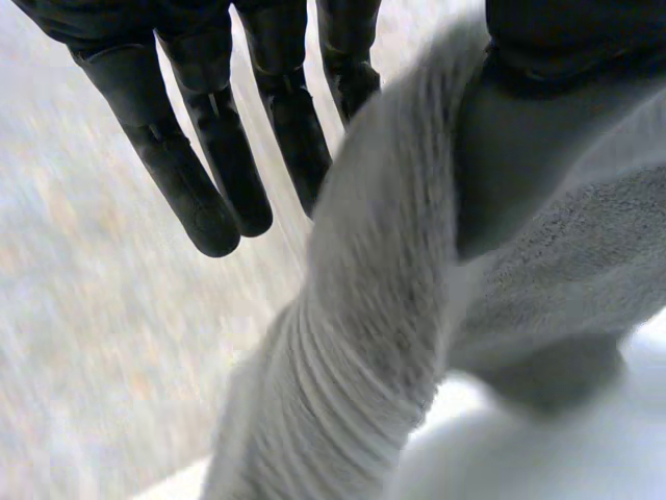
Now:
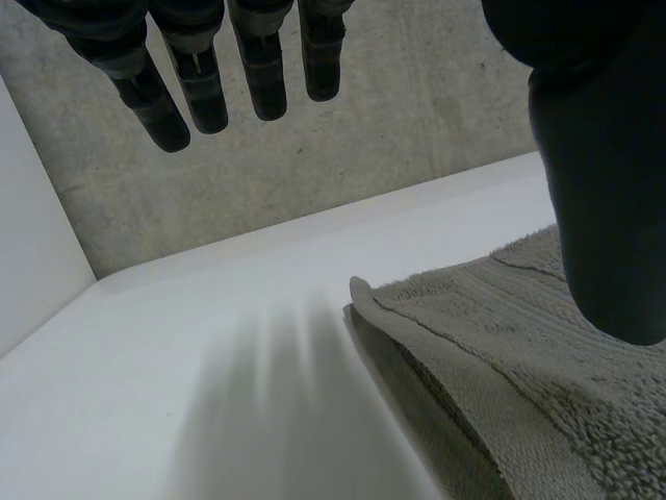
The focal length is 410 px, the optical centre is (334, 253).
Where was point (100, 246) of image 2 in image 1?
out of view
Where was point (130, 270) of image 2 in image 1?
out of view
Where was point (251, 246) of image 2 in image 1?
out of view
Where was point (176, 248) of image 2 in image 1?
out of view
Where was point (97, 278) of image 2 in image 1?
out of view
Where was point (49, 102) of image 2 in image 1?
out of view
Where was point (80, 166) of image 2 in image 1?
out of view
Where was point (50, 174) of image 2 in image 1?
out of view
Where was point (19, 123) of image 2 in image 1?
out of view
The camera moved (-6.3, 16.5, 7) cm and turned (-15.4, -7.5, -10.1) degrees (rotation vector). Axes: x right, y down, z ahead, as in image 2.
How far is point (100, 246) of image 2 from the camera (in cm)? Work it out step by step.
In image 1: out of view, so can't triangulate
Estimated depth: about 62.9 cm
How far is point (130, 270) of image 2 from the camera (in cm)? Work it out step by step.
In image 1: out of view, so can't triangulate
Estimated depth: about 61.2 cm
